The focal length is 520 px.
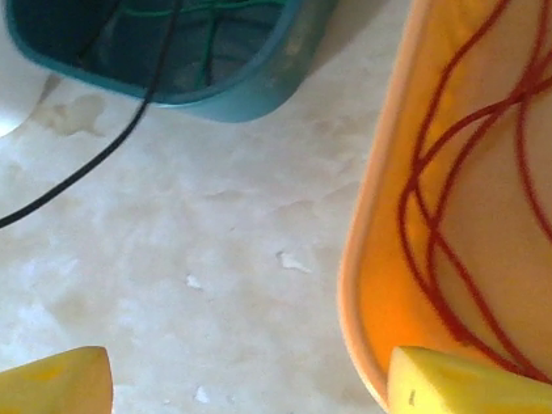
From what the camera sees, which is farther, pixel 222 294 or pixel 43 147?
pixel 43 147

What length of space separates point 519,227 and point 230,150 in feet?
0.456

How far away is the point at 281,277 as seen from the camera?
0.248m

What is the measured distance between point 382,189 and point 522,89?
0.282 feet

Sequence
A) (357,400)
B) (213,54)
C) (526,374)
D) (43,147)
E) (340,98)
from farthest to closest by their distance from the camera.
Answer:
(43,147)
(213,54)
(340,98)
(357,400)
(526,374)

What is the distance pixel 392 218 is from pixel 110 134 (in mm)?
178

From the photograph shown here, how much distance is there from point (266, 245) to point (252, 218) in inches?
0.62

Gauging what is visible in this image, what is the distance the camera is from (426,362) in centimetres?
8.5

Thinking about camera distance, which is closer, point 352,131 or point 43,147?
point 352,131

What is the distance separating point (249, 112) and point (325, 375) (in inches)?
4.90

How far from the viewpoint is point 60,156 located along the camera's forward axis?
11.99 inches

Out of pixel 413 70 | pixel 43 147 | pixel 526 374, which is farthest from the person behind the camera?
pixel 43 147

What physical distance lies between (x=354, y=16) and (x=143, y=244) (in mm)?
162

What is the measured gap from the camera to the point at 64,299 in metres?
0.287

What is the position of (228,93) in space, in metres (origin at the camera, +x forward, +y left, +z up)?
(0.203, 0.019, 0.045)

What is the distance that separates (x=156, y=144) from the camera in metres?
0.283

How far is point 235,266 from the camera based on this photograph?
0.257 metres

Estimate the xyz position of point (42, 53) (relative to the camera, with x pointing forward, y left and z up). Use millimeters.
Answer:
(244, 115, 76)

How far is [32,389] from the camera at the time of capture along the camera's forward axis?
0.073 meters

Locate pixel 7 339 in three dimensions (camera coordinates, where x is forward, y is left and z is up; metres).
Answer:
(0.296, 0.157, -0.078)

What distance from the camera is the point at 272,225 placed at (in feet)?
0.833

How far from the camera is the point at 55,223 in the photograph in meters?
0.298

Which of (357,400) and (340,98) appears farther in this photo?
(340,98)
